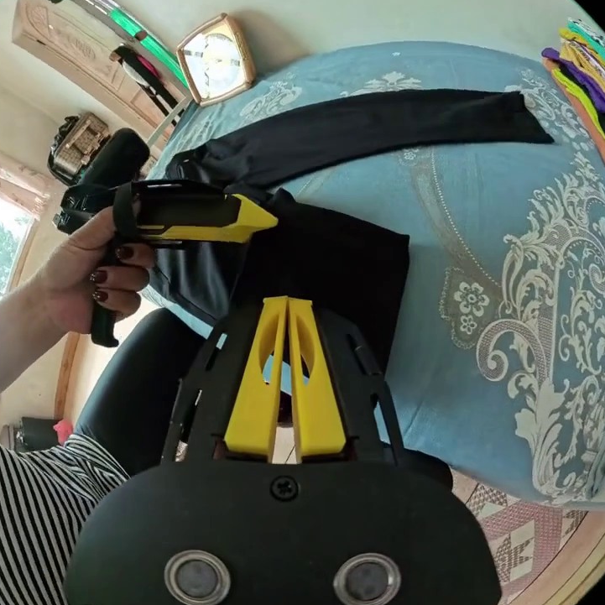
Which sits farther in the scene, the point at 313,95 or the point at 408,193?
the point at 313,95

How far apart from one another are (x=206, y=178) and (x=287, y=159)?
0.195 meters

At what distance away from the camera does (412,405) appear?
0.655 feet

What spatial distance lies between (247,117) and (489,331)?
0.760m

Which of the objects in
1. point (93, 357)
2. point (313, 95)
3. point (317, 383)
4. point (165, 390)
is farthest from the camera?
point (93, 357)

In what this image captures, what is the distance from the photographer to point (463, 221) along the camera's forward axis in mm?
236

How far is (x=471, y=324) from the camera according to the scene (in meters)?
0.202

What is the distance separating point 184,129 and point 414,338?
112.4 centimetres

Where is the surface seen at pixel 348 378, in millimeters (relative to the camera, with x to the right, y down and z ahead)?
(16, 26, 78)

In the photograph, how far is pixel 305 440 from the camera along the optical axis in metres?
0.060

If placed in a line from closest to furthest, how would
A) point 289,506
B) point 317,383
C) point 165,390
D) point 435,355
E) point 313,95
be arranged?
point 289,506 → point 317,383 → point 435,355 → point 165,390 → point 313,95

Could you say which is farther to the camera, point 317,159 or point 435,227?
point 317,159

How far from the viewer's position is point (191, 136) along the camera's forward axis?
2.288ft

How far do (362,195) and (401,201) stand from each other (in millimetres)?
58

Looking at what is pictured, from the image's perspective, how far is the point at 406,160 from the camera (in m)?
0.293

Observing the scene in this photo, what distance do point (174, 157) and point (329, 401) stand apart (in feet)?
2.535

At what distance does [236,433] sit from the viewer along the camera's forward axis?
5.9 cm

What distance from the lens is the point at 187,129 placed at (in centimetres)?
74.6

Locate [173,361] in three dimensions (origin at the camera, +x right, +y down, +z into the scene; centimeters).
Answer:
(-23.2, 10.6, 37.4)

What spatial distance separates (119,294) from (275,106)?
2.125 feet

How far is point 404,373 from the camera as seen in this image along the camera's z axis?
21.3 cm

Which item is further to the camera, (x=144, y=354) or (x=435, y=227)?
(x=144, y=354)

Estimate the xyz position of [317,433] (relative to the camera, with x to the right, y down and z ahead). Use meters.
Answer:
(0.005, 0.038, 0.062)
